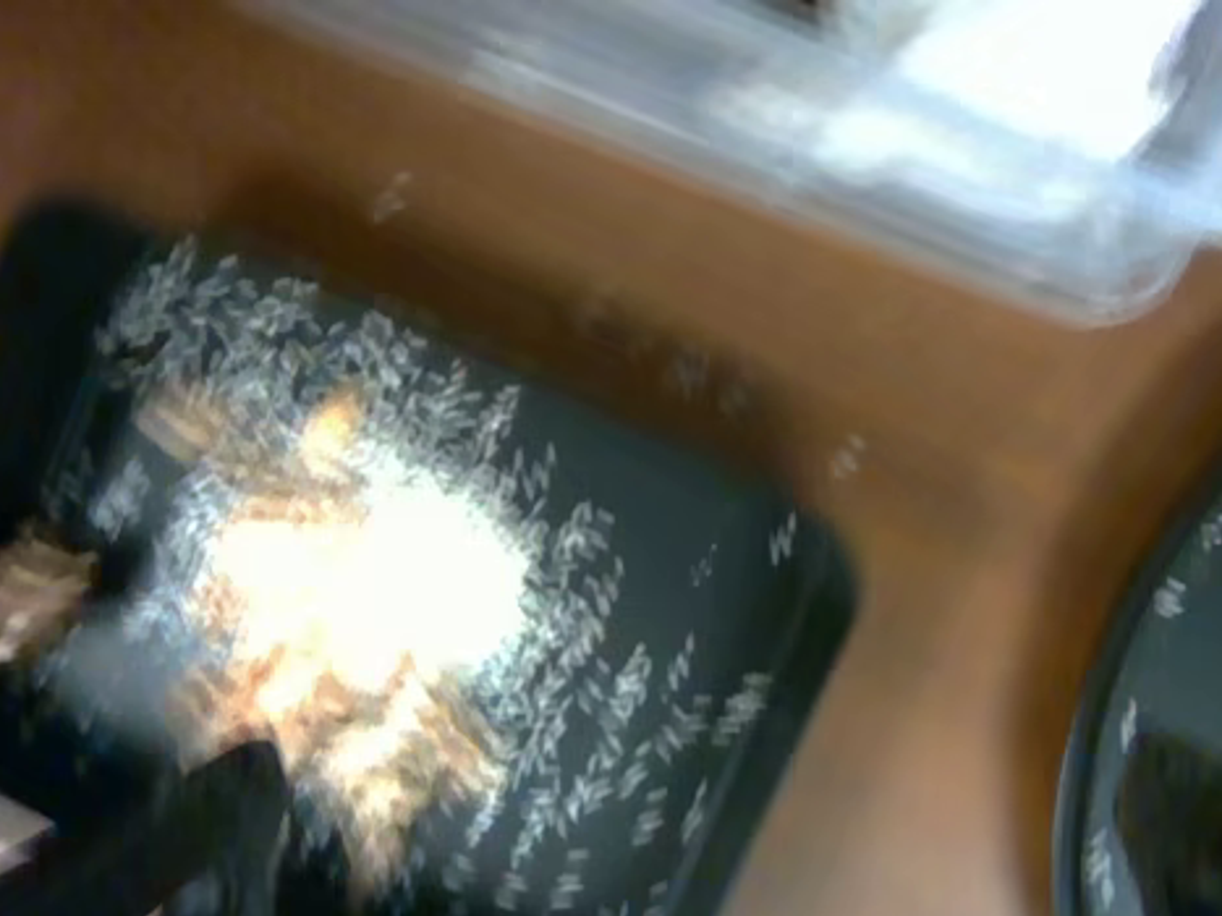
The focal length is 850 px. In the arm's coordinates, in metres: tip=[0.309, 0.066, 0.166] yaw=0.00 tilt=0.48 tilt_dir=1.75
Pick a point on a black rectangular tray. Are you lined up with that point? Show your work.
Black rectangular tray: pixel (736, 571)
Going straight down, the gripper lands at: (759, 591)
Gap right in the image ≈ -0.007 m
Gap up in the image ≈ 0.006 m
Image right, in the arm's axes = (cos(yaw), sin(yaw)) = (cos(0.00), sin(0.00)) = (1.000, 0.000)
Image up, in the arm's axes = (-sin(yaw), cos(yaw)) = (0.000, 1.000)
Move = gap right × image right + gap up × image up = -0.007 × (1.000, 0.000) + 0.006 × (0.000, 1.000) = (-0.007, 0.006) m
Goal = tip + move = (0.309, 0.066) + (-0.007, 0.006) = (0.302, 0.072) m
Length of the move = √((-0.007)² + 0.006²) = 0.009 m
Lined up (within 0.02 m)? 0.009 < 0.02, so yes
